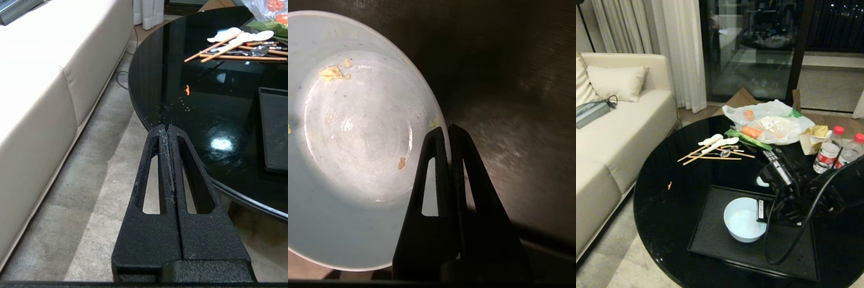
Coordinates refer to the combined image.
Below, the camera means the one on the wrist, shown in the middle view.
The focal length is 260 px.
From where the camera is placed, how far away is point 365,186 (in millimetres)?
179

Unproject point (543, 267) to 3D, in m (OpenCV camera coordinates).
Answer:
(0.103, 0.114, 0.241)

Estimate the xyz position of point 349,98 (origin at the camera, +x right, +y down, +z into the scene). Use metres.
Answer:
(-0.054, -0.030, 0.169)

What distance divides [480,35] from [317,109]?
13.0 cm

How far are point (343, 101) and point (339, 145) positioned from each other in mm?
30

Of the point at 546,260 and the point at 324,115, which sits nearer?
the point at 324,115

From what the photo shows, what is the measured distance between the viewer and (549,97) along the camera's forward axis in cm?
19.7

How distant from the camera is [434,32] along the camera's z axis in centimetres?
20.3

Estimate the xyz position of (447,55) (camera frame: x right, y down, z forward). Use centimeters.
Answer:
(1.2, -7.0, 20.6)

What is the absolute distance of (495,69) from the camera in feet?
0.656

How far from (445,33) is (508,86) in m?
0.063

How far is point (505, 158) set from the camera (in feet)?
0.704

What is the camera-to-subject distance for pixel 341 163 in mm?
178

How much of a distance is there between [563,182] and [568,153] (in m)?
0.026

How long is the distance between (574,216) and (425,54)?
0.598 ft

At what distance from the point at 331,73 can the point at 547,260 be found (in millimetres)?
239

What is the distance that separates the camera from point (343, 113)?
0.563ft

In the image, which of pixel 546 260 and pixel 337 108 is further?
pixel 546 260

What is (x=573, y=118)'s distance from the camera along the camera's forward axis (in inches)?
7.75

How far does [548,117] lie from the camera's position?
7.92 inches
